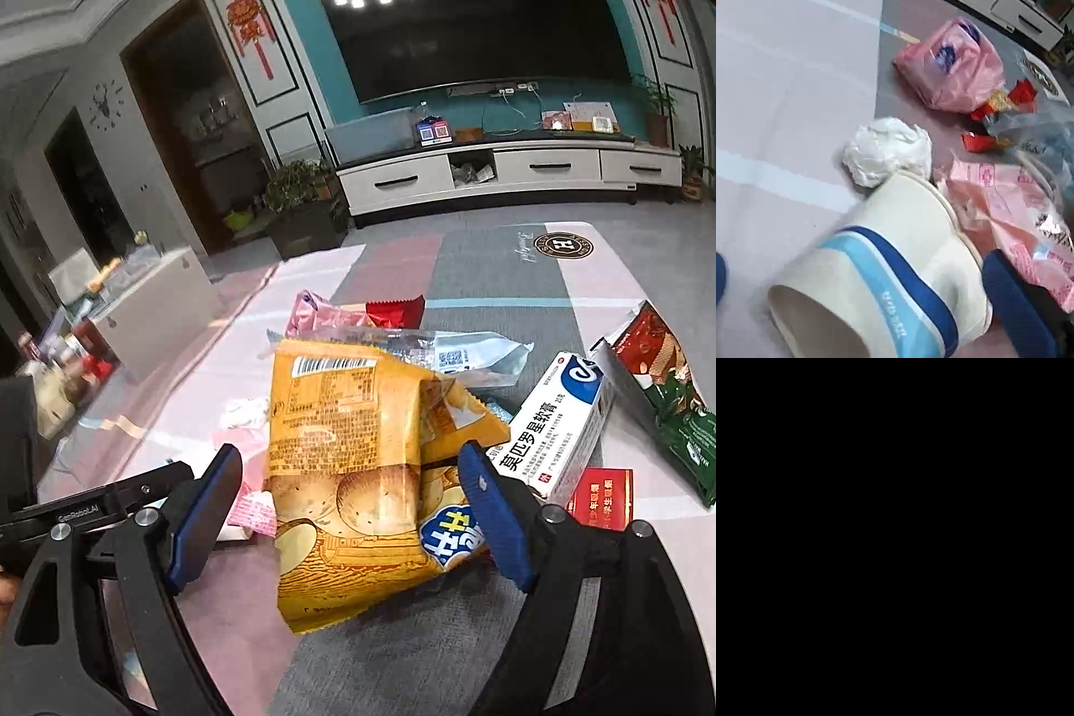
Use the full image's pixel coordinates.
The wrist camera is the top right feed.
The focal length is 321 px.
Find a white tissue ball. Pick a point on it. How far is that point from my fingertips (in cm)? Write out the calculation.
Where the fingertips would meet: pixel (851, 248), depth ≈ 13.1 cm
White tissue ball: pixel (885, 149), depth ≈ 16.3 cm
Forward = object depth - fingertip depth = 16.3 - 13.1 = 3.2 cm
Right of the fingertips ≈ 1.7 cm
Down from the fingertips ≈ -4.3 cm
Straight-line distance = √(forward² + right² + down²) = √(3.2² + 1.7² + (-4.3)²) = 5.6 cm
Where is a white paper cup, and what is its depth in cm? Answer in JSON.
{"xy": [891, 286], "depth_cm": 10.6}
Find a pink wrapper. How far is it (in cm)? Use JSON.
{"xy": [1014, 215], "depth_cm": 14.8}
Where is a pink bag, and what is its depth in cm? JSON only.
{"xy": [947, 68], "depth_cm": 21.6}
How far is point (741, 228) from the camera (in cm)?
13.8
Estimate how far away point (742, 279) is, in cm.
12.5
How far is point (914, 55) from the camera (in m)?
0.229
